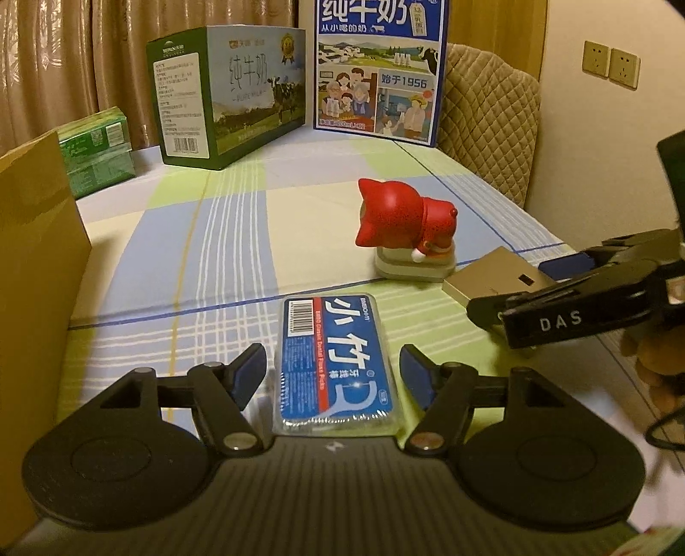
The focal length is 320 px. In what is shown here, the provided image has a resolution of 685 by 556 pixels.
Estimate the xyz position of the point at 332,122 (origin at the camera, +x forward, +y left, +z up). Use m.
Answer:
(0.540, 0.003, 0.273)

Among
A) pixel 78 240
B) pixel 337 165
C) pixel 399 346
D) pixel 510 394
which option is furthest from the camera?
pixel 337 165

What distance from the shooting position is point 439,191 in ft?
1.199

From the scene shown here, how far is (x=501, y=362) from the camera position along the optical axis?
180 mm

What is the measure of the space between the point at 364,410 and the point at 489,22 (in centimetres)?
83.5

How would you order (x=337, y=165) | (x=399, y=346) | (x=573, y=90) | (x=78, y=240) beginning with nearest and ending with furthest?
(x=399, y=346), (x=78, y=240), (x=337, y=165), (x=573, y=90)

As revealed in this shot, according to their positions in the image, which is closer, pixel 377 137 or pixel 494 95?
pixel 377 137

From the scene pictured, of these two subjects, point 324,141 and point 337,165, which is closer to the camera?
point 337,165

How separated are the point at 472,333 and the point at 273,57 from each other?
1.574 ft

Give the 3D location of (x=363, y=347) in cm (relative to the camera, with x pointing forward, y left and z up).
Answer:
(13.9, -1.3, -3.4)

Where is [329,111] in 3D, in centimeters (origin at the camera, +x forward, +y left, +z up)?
(52.9, 1.0, 29.1)

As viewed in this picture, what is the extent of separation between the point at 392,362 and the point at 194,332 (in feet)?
0.419

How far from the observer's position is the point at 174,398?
0.086 meters

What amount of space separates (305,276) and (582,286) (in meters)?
0.186

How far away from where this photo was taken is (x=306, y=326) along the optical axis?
0.149 meters

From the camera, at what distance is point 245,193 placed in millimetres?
348

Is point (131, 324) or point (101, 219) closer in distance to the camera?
point (131, 324)

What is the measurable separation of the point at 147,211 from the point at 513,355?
1.249 feet

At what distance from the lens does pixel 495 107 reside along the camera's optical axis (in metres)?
0.598

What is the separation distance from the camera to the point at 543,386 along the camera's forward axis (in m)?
0.074

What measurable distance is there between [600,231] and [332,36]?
0.759m

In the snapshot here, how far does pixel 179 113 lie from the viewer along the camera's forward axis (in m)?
0.364

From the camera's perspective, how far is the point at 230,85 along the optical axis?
360 millimetres
